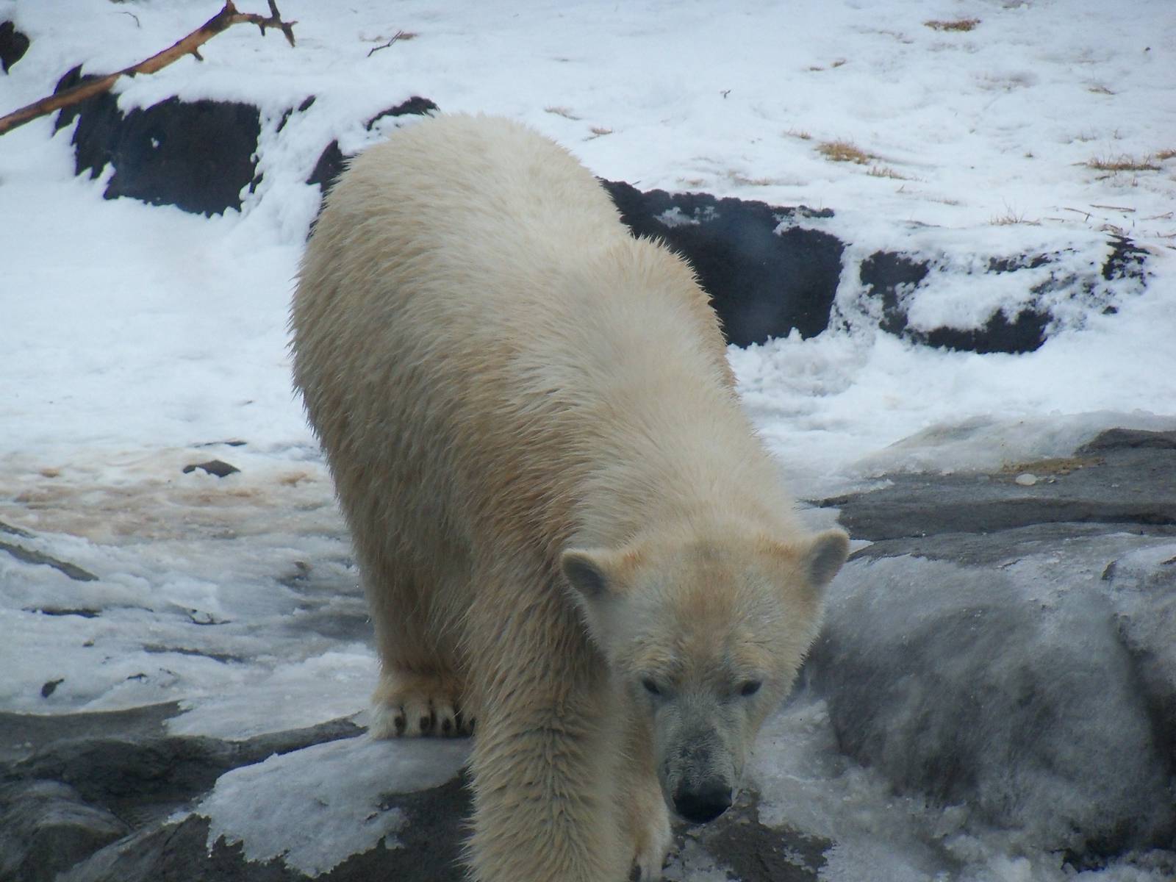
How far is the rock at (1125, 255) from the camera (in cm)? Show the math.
Endpoints: (1102, 263), (1145, 263)
True size ≈ 8.7 cm
Size in pixels = 1145 - 1102 = 43 px
Focal length ≈ 7000 px
Distance = focal length × true size / size in pixels = 7000 × 8.7 / 43 = 1416.3 cm
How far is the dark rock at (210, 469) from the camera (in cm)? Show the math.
Endpoints: (185, 465), (239, 471)
True size ≈ 10.1 cm
Size in pixels = √((239 - 185)² + (471 - 465)²) = 54 px
Distance = focal length × true size / size in pixels = 7000 × 10.1 / 54 = 1309.3 cm
